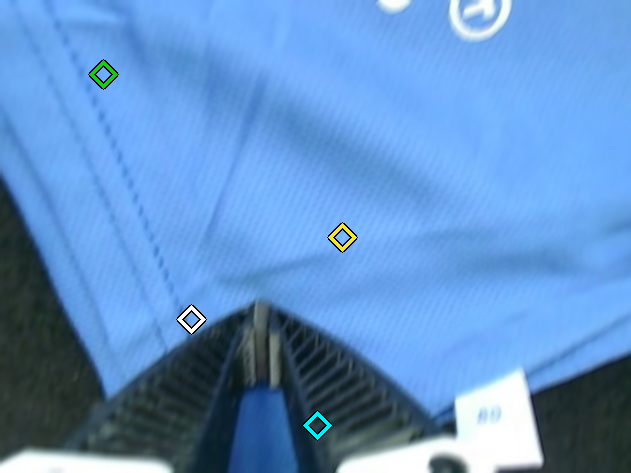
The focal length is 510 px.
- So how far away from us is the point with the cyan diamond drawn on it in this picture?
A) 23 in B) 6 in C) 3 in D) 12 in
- C) 3 in
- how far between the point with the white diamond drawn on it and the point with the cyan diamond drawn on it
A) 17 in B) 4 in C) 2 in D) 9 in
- C) 2 in
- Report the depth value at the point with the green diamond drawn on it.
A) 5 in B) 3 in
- A) 5 in
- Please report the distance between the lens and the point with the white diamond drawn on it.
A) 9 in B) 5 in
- B) 5 in
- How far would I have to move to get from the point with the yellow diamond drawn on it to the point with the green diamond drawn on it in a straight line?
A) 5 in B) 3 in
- B) 3 in
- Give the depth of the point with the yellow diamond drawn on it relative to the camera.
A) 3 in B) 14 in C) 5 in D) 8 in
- C) 5 in
